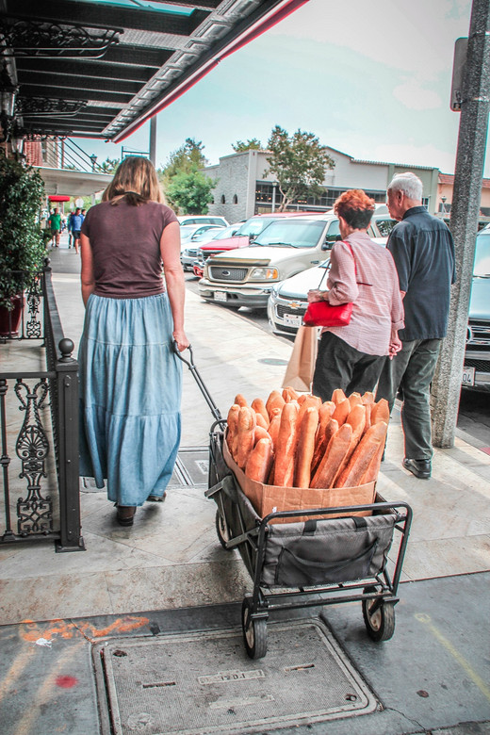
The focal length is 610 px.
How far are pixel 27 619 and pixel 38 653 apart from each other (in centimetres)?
26

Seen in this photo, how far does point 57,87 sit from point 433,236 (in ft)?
35.2

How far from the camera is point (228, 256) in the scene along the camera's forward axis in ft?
42.0

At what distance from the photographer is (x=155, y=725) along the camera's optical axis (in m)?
2.23

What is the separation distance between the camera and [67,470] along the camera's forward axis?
129 inches

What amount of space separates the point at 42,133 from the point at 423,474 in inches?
667

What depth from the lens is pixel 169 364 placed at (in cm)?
367

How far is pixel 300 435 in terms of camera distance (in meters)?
2.76

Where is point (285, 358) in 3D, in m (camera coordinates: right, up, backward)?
(0.57, 0.13, -8.75)

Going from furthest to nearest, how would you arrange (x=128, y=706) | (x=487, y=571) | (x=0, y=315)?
(x=0, y=315) > (x=487, y=571) > (x=128, y=706)

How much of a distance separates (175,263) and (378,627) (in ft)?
7.19

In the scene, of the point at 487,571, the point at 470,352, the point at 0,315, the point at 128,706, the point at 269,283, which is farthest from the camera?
the point at 269,283

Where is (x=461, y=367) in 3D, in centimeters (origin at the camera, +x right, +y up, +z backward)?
(180, 0, -512)

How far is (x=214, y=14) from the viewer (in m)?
7.56

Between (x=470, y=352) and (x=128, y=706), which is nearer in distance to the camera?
(x=128, y=706)

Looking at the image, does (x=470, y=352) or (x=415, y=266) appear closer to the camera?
(x=415, y=266)

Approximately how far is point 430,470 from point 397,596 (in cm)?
190

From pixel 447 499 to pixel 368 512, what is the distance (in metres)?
1.80

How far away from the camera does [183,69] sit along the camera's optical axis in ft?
35.1

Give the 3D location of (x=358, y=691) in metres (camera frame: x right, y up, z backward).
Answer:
(0.46, -1.30, -2.47)

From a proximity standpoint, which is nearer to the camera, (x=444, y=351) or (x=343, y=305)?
(x=343, y=305)

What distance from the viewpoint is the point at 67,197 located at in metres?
46.4

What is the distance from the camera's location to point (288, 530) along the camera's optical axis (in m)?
2.47
